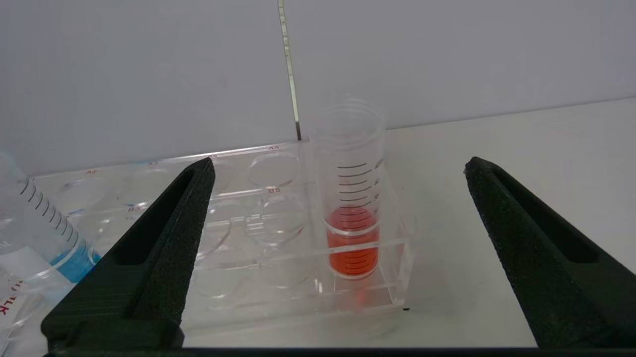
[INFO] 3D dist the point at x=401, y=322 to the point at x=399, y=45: 216 millimetres
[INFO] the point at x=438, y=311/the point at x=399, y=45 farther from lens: the point at x=399, y=45
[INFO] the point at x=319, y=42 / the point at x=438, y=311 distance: 216 millimetres
